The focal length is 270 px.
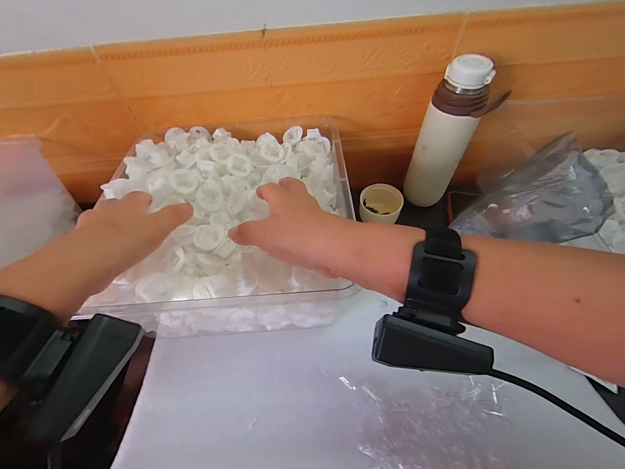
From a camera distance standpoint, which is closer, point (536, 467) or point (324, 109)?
point (536, 467)

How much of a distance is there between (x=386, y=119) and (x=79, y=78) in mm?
427

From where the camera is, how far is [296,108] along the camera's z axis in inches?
15.78

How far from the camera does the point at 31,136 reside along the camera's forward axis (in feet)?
1.362

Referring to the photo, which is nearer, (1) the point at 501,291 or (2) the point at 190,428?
(1) the point at 501,291

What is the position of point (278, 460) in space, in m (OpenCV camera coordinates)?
(-0.035, 0.231, 0.275)

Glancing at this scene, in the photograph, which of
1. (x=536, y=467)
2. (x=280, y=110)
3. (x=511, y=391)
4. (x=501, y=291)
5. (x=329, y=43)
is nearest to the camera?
(x=501, y=291)

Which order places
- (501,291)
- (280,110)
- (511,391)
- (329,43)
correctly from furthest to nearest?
(280,110)
(329,43)
(511,391)
(501,291)

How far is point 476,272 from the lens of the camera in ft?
0.532

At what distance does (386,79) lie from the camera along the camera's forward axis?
0.373m

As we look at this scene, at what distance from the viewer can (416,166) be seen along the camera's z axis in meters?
0.426

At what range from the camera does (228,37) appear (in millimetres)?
326

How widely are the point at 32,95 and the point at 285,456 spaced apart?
0.553m

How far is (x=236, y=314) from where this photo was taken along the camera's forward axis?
30.5 cm

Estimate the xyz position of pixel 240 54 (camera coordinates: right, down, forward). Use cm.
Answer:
(-9.1, -22.9, 34.2)

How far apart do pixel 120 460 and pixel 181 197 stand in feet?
0.956

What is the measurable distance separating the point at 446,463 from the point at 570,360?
190 millimetres

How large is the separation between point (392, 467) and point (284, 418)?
119mm

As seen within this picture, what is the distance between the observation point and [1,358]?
141 mm

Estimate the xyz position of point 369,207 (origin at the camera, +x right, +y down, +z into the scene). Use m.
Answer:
(0.101, -0.048, 0.479)

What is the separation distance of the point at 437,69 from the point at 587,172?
21.8cm

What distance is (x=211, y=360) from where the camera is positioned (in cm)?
34.3

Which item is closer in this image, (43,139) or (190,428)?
(190,428)
